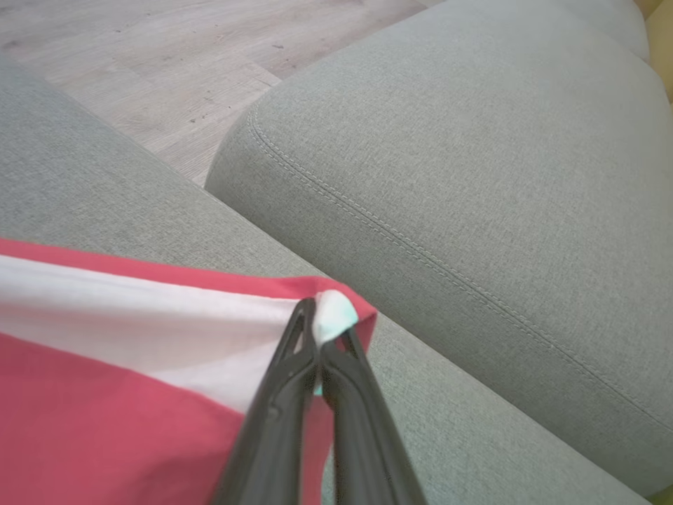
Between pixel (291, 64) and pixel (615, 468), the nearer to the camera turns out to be pixel (615, 468).
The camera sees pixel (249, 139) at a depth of 323 millimetres.
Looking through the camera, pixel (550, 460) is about 191 millimetres away.
